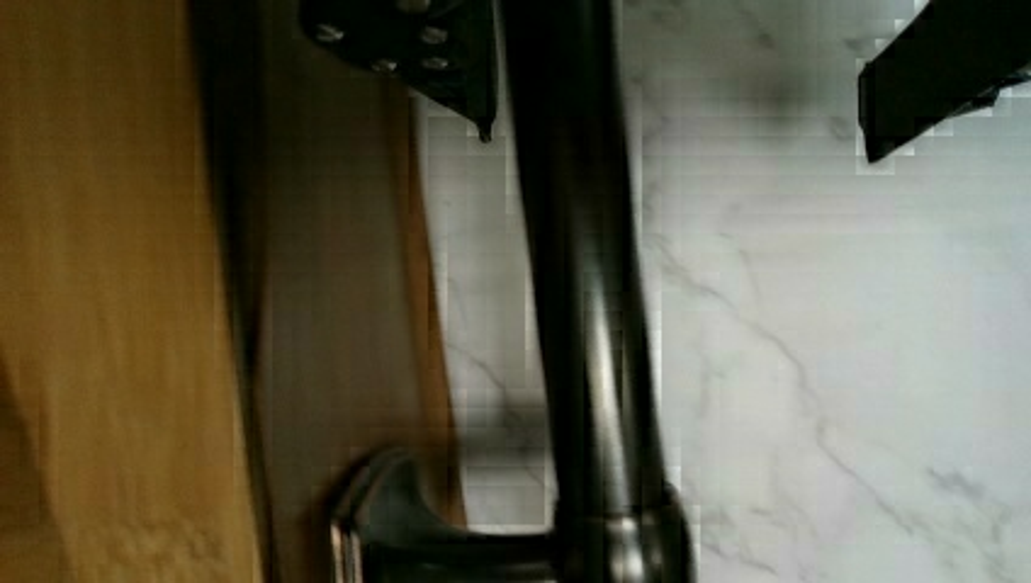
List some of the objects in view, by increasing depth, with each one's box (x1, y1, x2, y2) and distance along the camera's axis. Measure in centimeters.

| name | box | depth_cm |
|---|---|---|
| wooden cabinet | [0, 0, 450, 583] | 9.9 |
| black metal handle | [333, 0, 695, 583] | 13.7 |

